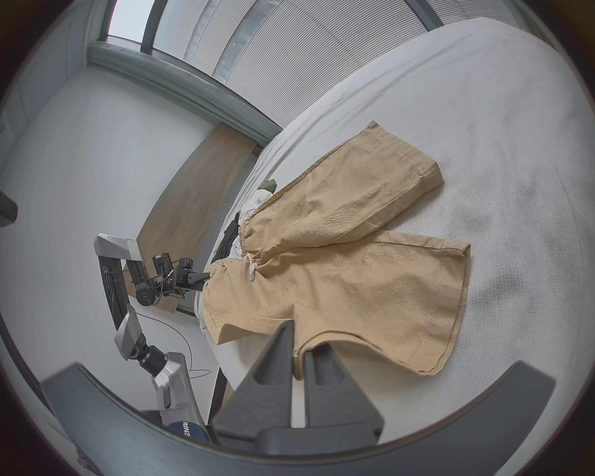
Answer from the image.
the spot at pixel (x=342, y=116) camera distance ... 409 mm
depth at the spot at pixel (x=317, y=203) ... 276 mm
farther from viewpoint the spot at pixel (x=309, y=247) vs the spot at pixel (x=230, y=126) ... the spot at pixel (x=230, y=126)
